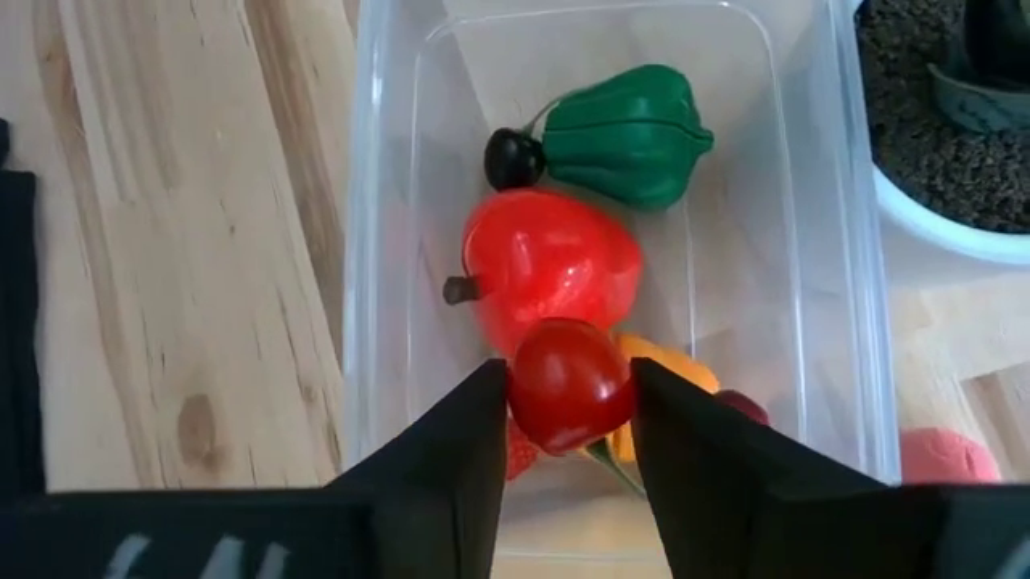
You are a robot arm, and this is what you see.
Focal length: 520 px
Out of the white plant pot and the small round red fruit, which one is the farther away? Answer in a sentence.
In terms of distance to the camera, between the white plant pot and the small round red fruit the larger belongs to the white plant pot.

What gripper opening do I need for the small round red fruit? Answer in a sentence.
A grasp on the small round red fruit requires a jaw opening of about 2.3 cm.

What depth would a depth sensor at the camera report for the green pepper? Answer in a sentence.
The distance between the camera and the green pepper comes out to 17.0 cm.

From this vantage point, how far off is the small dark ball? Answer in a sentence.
Seen from the camera, the small dark ball lies at a depth of 19.1 cm.

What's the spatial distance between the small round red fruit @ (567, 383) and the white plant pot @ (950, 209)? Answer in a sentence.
The vector from the small round red fruit to the white plant pot has a length of 11.4 cm.

